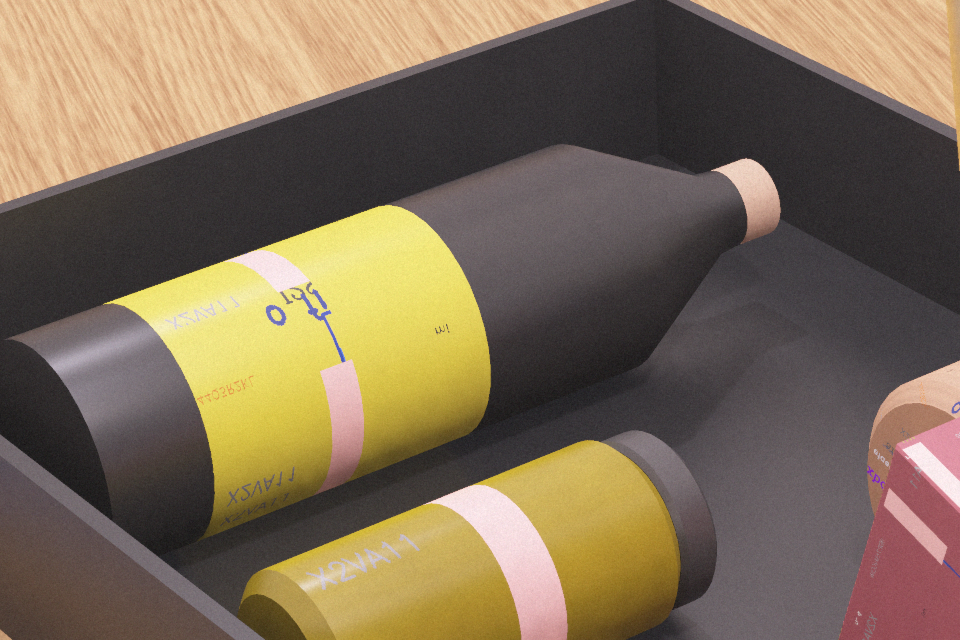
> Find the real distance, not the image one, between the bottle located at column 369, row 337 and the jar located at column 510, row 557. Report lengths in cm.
~14 cm
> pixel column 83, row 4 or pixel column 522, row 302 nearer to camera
pixel column 522, row 302
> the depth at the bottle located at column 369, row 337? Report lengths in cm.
~134 cm
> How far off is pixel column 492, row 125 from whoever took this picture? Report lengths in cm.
~156 cm
